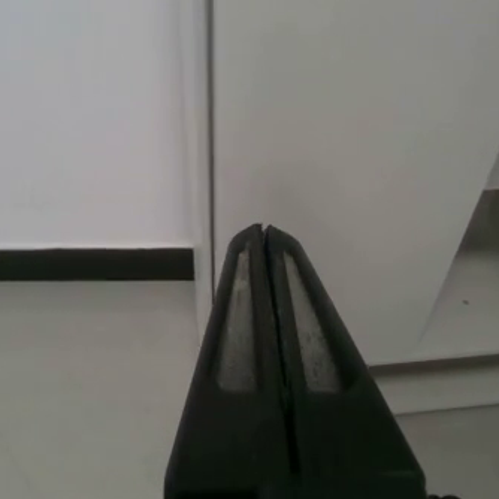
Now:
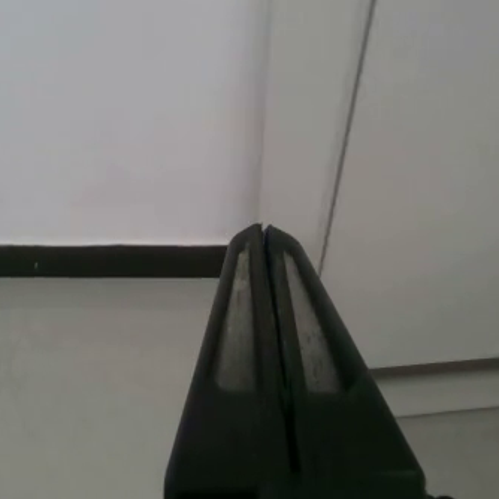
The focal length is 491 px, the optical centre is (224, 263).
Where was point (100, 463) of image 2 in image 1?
[17, 466]
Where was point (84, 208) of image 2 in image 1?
[17, 211]
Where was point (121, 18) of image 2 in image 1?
[31, 22]
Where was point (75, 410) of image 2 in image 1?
out of view
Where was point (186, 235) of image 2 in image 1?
[121, 237]
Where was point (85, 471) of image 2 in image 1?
[2, 473]
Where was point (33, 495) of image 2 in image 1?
out of view
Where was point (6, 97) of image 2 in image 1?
out of view
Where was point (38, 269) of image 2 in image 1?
out of view
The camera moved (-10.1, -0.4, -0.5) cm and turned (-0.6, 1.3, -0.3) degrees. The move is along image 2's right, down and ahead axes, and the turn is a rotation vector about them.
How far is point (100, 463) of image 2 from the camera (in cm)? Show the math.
Match in image 1: (17, 466)
Lens distortion: small
Corrected for the turn = (17, 466) rotated by (0.6, -1.3, 0.3) degrees = (4, 461)
Disparity in x = 4 - 100 = -96 px
Pixels from centre = 4 - 224 = -220 px
Depth = (focal length * move right - pixels from centre * move ahead) / disparity = (491 * (-10.1) - (-220) * (-0.5)) / (-96) = (-4959.1 - 110) / (-96) = -5069.1 / (-96) = 52.8 cm
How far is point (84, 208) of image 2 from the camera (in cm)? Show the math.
Match in image 1: (17, 211)
Lens distortion: small
Corrected for the turn = (17, 211) rotated by (0.6, -1.3, 0.3) degrees = (4, 204)
Disparity in x = 4 - 84 = -80 px
Pixels from centre = 4 - 224 = -220 px
Depth = (focal length * move right - pixels from centre * move ahead) / disparity = (491 * (-10.1) - (-220) * (-0.5)) / (-80) = (-4959.1 - 110) / (-80) = -5069.1 / (-80) = 63.4 cm
